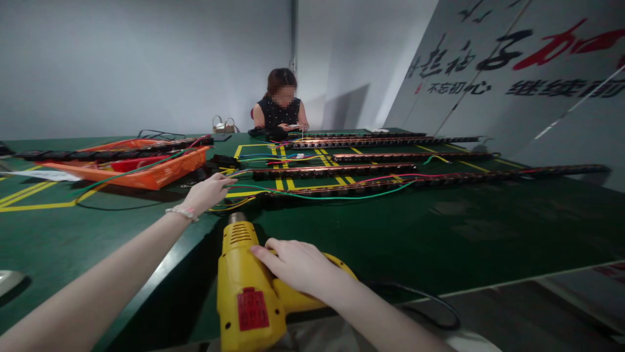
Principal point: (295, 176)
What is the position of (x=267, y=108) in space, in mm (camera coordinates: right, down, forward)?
(-211, -682, 1192)

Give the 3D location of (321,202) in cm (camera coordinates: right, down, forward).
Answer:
(6.7, 9.1, 41.2)

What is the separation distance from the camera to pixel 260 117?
46.82 inches

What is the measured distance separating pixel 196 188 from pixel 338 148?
0.71 m

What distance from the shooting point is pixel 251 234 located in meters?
0.28

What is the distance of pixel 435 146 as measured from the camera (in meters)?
0.88

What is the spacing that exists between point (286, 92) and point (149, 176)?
970 mm

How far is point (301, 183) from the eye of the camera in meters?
0.53

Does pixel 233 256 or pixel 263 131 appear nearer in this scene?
pixel 233 256

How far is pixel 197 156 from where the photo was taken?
58.3 centimetres

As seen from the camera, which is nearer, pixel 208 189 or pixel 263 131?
pixel 208 189

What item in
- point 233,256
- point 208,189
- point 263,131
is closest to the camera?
point 233,256

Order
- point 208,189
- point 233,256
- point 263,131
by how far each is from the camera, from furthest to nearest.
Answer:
point 263,131 → point 208,189 → point 233,256

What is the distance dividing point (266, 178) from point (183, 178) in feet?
0.91

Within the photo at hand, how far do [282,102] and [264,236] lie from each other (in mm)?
1075

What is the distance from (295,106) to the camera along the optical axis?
1187mm

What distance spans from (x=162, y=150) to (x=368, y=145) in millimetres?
932

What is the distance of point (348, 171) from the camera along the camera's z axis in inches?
22.34

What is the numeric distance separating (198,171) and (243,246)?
0.40 metres

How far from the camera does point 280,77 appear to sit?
0.92 meters

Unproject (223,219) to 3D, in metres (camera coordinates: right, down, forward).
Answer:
(-0.173, 0.138, 0.375)

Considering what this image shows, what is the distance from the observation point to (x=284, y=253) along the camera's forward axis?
22.5 centimetres
